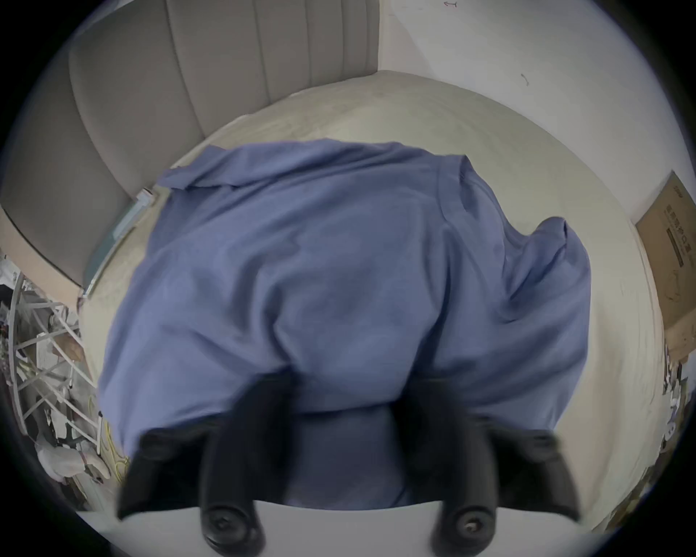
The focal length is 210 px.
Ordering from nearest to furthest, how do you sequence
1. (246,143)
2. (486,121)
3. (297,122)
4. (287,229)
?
(287,229) < (246,143) < (297,122) < (486,121)

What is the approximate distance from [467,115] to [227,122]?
1.894 feet

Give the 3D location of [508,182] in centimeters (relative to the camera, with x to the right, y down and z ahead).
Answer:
(24.7, -14.8, 23.1)

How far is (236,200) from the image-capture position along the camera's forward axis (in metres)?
0.21

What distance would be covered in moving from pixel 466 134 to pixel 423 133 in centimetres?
11.5

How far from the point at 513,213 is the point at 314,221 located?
24.5 cm

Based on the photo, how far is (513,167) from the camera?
0.846 feet

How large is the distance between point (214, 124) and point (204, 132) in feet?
0.09

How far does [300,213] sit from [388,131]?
8.85 inches

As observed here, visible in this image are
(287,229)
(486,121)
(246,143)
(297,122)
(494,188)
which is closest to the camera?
(287,229)

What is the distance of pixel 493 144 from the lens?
0.29 m

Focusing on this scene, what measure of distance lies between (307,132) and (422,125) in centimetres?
21.1

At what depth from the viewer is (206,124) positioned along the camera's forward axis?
0.25m

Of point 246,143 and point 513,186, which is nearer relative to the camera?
point 513,186

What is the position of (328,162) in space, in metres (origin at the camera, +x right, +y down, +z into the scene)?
(-0.024, -0.143, 0.226)

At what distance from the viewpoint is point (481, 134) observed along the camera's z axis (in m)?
0.31

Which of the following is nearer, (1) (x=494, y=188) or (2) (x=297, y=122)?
(1) (x=494, y=188)

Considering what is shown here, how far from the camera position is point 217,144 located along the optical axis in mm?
279

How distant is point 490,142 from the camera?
297 mm

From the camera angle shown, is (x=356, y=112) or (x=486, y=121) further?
(x=486, y=121)

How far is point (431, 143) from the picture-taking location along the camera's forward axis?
26.2cm

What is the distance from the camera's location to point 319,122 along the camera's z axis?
0.963 ft

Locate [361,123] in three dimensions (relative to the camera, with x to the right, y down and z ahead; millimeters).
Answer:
(22, -266, 287)
